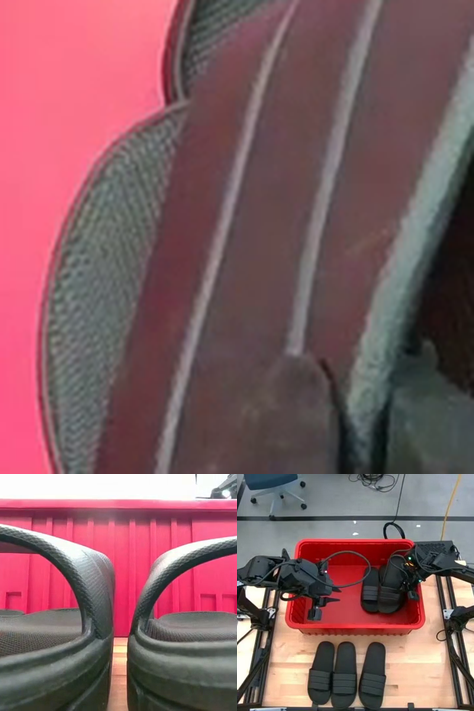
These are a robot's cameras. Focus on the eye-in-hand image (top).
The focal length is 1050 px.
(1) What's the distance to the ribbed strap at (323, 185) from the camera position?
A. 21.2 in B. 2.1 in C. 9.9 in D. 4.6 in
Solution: D. 4.6 in
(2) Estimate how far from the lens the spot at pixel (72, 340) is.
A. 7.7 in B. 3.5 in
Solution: A. 7.7 in
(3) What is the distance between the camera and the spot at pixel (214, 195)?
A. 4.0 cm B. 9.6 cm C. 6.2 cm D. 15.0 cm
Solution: D. 15.0 cm
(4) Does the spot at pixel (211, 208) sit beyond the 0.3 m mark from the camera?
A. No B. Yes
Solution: A. No
